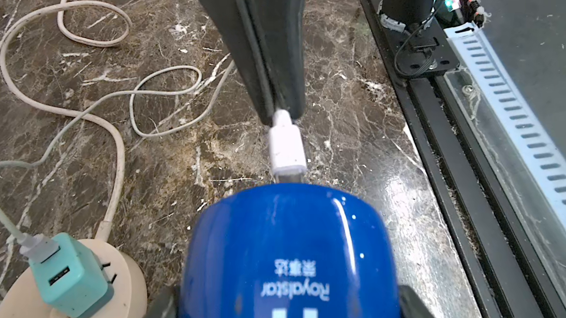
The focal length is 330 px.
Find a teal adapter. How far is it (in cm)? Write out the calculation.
Position in the image: (73, 285)
Edge pixels: (48, 256), (94, 304)
Size in pixels = sqrt((94 - 48)**2 + (304 - 256)**2) = 66 px
Physical size ~ 4.2 cm
Depth = focal length * physical size / size in pixels = 330 * 4.2 / 66 = 21.0 cm
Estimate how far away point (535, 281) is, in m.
0.254
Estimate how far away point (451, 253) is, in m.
0.269
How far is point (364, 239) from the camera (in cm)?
8.0
